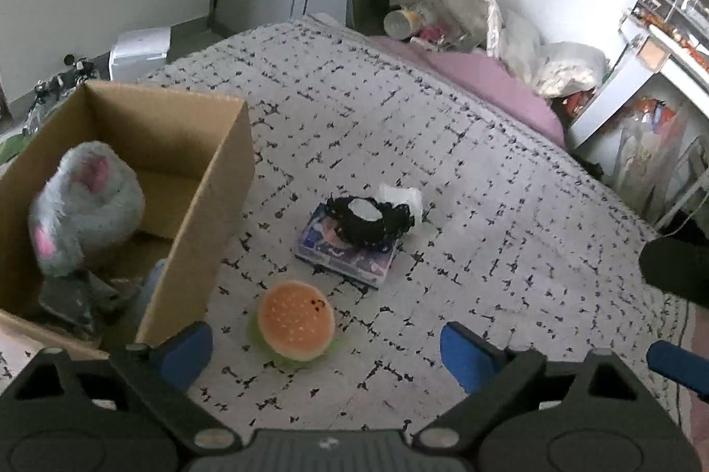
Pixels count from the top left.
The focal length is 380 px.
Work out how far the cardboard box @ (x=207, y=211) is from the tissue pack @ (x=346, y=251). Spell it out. Eleven centimetres.
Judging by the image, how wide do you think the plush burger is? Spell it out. Five centimetres.
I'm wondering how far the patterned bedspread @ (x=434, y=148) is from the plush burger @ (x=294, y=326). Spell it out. Twenty-six centimetres.
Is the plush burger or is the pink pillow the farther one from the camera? The pink pillow.
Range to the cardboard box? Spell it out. Twenty-two centimetres.
